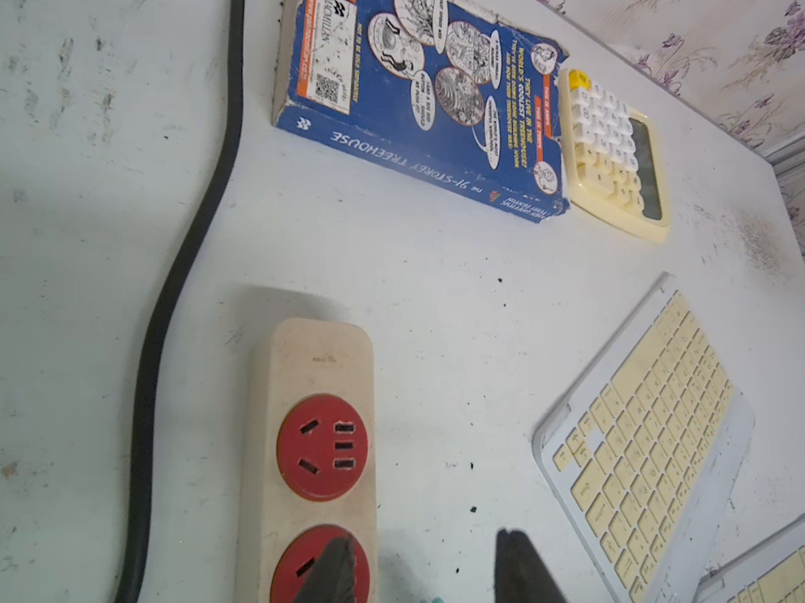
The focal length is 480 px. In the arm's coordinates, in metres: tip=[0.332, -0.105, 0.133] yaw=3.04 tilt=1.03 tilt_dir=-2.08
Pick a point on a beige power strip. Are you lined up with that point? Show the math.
Beige power strip: pixel (309, 490)
Where the gripper would land if lowered straight down: (288, 545)
Offset right in the picture ≈ 0.005 m
Offset up in the picture ≈ 0.017 m
Picture right, in the arm's axes = (cos(yaw), sin(yaw)) = (cos(3.04), sin(3.04)) = (-0.995, 0.101)
Picture up, in the arm's axes = (-sin(yaw), cos(yaw)) = (-0.101, -0.995)
Move = offset right * picture right + offset up * picture up = 0.005 * (-0.995, 0.101) + 0.017 * (-0.101, -0.995) = (-0.007, -0.016) m
Goal = tip + move = (0.332, -0.105) + (-0.007, -0.016) = (0.325, -0.121) m
Length of the move = sqrt((-0.007)^2 + (-0.016)^2) = 0.017 m
Lined up (within 0.02 m)? 0.017 < 0.02, so yes
